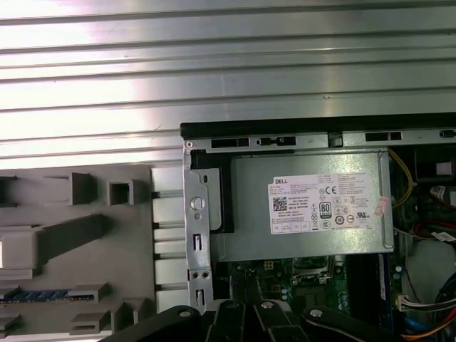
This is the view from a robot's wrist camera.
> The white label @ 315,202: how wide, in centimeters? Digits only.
4.2
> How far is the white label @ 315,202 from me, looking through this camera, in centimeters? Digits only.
21.1
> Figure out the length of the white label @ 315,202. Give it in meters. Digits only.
0.077
